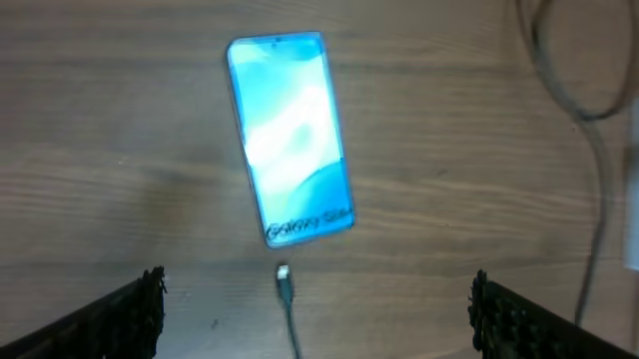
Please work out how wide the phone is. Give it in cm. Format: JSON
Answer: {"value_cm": 7.7}
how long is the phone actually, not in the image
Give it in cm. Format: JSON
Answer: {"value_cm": 15.9}
